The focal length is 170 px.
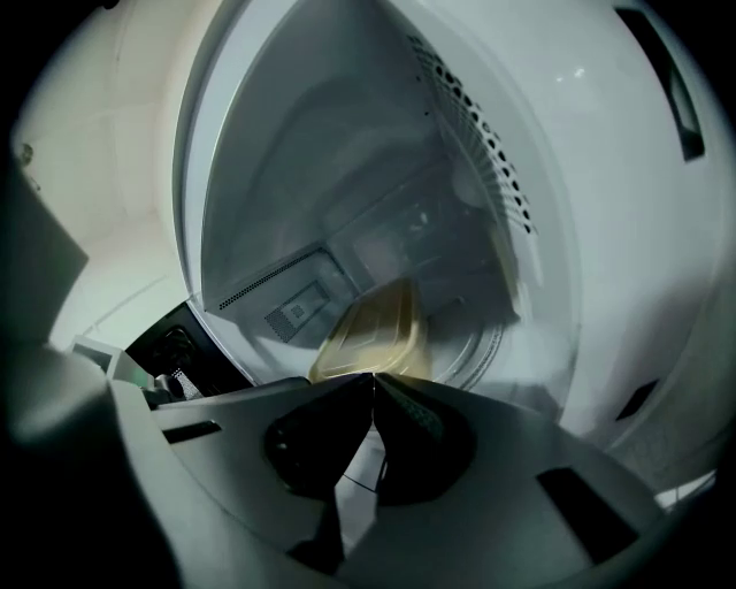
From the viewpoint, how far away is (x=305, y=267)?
0.322 meters

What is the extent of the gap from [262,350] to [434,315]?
0.241 meters

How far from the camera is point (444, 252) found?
0.280 meters

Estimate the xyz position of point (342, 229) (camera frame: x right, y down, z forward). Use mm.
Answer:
(-57, -125, 338)

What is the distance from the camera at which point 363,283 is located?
1.270ft

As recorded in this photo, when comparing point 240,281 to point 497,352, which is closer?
point 497,352

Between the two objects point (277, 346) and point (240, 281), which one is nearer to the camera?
point (240, 281)

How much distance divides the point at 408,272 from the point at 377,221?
112 mm

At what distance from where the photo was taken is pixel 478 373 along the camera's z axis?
0.359 ft

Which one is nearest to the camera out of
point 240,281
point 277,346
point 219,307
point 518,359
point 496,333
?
point 518,359

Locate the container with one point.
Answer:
(373, 333)

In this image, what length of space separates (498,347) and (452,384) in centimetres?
4.7

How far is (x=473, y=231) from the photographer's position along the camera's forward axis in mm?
238

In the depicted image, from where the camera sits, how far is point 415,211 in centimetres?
27.1

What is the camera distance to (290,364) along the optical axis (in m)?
0.249

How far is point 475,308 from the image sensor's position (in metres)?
0.171

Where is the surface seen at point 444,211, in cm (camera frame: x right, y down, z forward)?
(11.7, -12.7, 24.9)

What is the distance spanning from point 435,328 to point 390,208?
0.704ft
